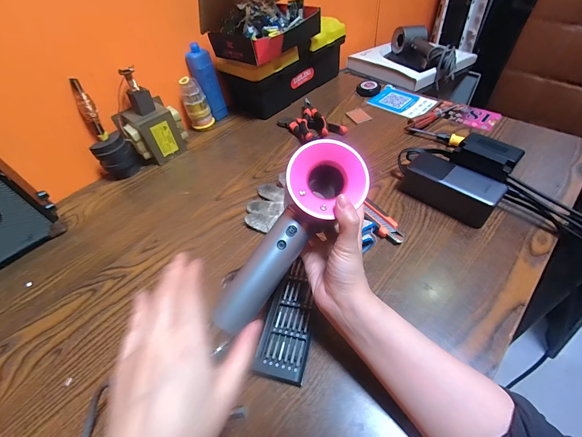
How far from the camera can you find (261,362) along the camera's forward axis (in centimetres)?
30.1

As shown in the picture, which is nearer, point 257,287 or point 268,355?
point 257,287

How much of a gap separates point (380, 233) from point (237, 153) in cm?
34.3

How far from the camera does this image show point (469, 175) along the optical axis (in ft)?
1.32

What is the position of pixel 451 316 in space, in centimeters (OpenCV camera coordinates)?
(19.3, 11.7, 32.7)

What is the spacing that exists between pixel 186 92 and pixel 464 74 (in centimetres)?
99.8

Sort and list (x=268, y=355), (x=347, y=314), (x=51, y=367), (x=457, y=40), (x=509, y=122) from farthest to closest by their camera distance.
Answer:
1. (x=457, y=40)
2. (x=509, y=122)
3. (x=51, y=367)
4. (x=268, y=355)
5. (x=347, y=314)

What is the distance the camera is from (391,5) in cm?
126.0

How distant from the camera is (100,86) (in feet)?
1.67

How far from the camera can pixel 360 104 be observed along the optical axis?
2.130 ft

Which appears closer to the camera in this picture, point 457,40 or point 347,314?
point 347,314

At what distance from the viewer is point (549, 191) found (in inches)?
17.24

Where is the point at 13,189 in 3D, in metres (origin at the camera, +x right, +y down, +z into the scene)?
(-0.402, -0.042, 0.409)

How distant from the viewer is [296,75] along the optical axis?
0.65 metres

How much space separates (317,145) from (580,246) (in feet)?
1.23

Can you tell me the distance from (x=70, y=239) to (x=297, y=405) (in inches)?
17.84

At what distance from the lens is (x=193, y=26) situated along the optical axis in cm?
54.3

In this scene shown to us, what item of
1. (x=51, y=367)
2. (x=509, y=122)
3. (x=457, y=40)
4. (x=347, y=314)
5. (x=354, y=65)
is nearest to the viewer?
(x=347, y=314)

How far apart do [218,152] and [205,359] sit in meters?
0.48

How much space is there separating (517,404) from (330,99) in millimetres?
665

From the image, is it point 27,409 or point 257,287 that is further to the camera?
point 27,409

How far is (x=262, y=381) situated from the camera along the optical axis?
304 millimetres

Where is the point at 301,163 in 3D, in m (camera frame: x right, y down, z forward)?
(0.010, -0.052, 0.261)
